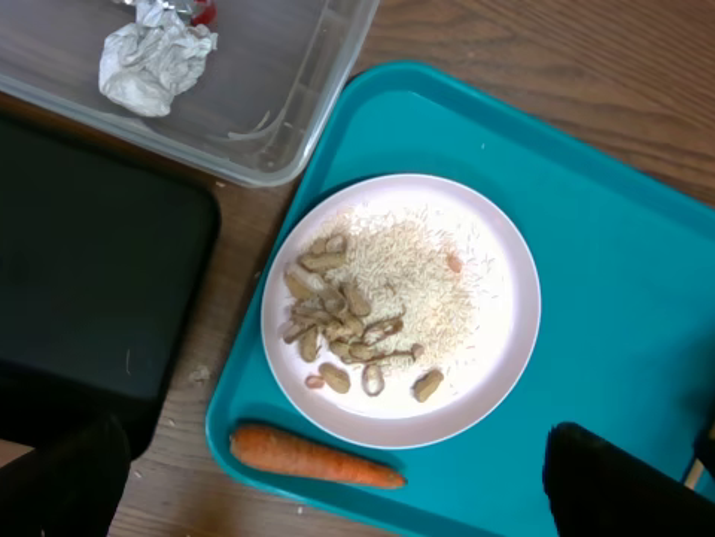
> Ignoring the half of the frame that the part of the teal tray @ column 662, row 278 is missing from, which half remains to look at, right or left?
right
> Is a leftward sweep from the image centre the one that risks meeting the teal tray @ column 662, row 278?
no
